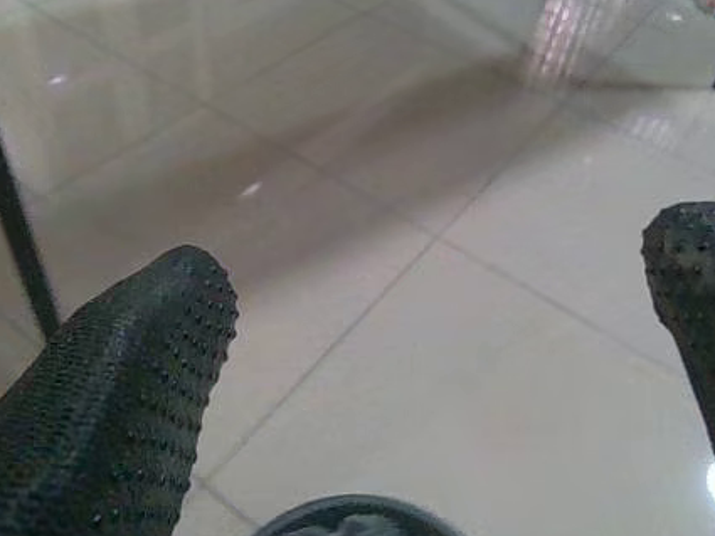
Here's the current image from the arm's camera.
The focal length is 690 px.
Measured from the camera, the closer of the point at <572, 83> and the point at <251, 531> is the point at <251, 531>.
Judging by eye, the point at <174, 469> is 8cm from the camera.
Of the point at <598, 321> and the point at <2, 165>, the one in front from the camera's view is the point at <2, 165>.
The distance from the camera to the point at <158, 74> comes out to 132cm.
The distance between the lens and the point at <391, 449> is 88cm.
